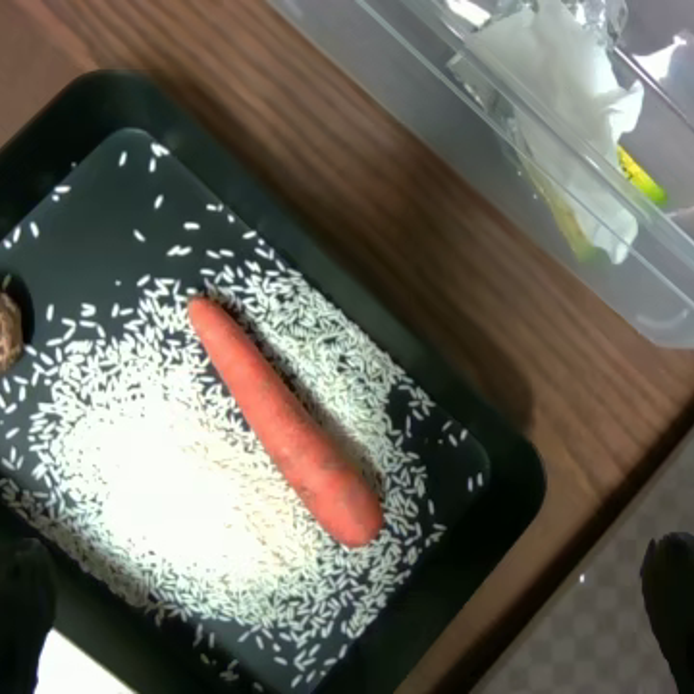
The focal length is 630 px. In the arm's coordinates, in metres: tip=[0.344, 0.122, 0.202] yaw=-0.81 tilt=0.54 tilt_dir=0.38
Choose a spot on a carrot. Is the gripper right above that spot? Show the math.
Carrot: pixel (319, 471)
Going straight down, the gripper lands at: (256, 439)
Error right in the image ≈ 0.026 m
Error up in the image ≈ -0.013 m
Image right, in the arm's axes = (cos(yaw), sin(yaw)) = (cos(-0.81), sin(-0.81)) = (0.689, -0.724)
Image up, in the arm's axes = (-sin(yaw), cos(yaw)) = (0.724, 0.689)
Move = error right × image right + error up × image up = 0.026 × (0.689, -0.724) + (-0.013) × (0.724, 0.689) = (0.009, -0.028) m
Goal = tip + move = (0.344, 0.122) + (0.009, -0.028) = (0.353, 0.094) m
Length of the move = √(0.009² + (-0.028)²) = 0.029 m
Lined up (within 0.02 m)? 0.029 ≥ 0.02, so no
